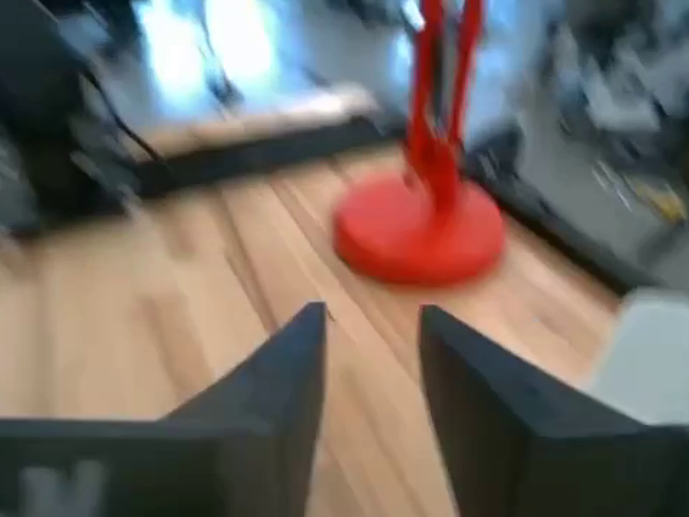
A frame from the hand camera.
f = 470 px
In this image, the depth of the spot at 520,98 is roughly 3.00 meters.
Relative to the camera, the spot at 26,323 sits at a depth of 0.33 meters.
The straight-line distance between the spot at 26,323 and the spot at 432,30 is 0.35 meters.
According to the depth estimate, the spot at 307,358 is 0.08 meters from the camera.
